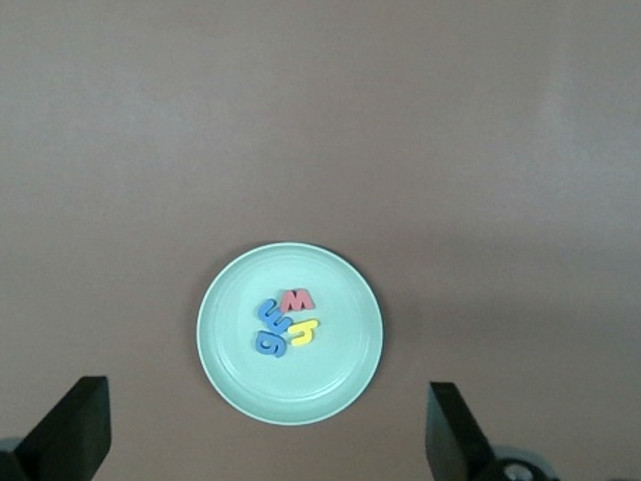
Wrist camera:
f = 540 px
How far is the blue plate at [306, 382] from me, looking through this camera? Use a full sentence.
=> The blue plate at [306, 382] sits 60 centimetres from the camera.
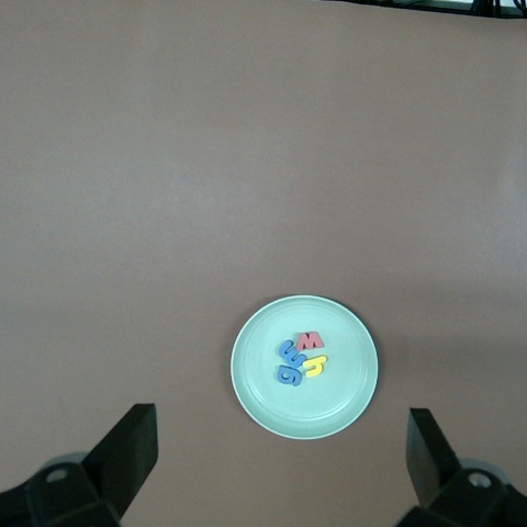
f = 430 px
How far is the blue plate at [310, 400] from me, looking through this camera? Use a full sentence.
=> The blue plate at [310, 400] sits 60 centimetres from the camera.
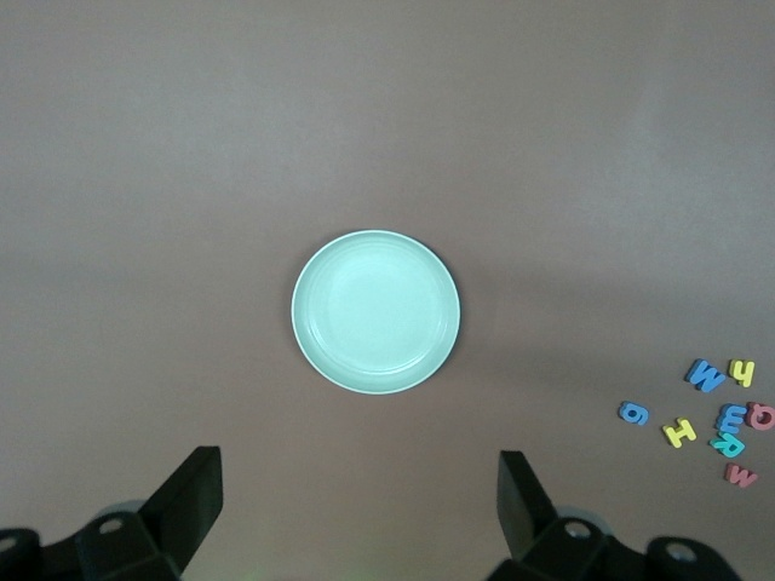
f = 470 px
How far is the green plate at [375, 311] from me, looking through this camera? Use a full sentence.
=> The green plate at [375, 311] sits 57 centimetres from the camera.
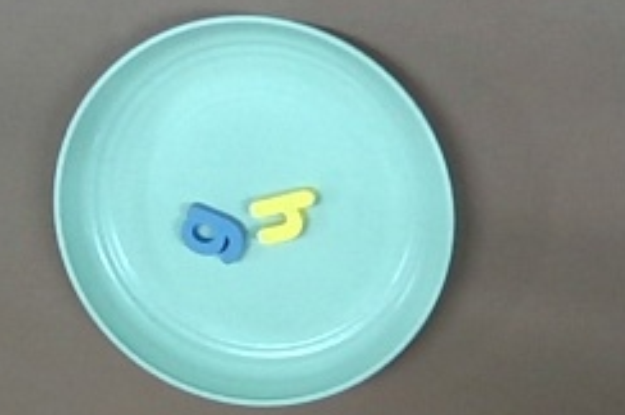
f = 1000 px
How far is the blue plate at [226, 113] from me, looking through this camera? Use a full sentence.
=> The blue plate at [226, 113] sits 50 centimetres from the camera.
